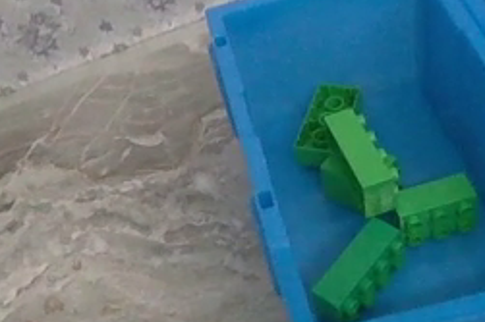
Quick check: is the green lego at (346, 292) less than 0.49 inches wide? Yes or no? no
Which way does the green lego at (346, 292) need to move, left or right, to be horizontally centred in the photo? left
